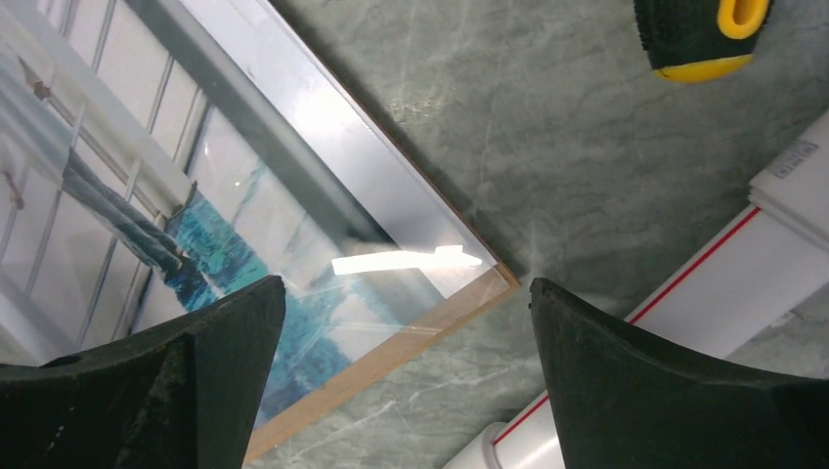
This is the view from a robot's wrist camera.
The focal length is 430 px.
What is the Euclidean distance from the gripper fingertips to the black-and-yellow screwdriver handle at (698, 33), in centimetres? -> 11
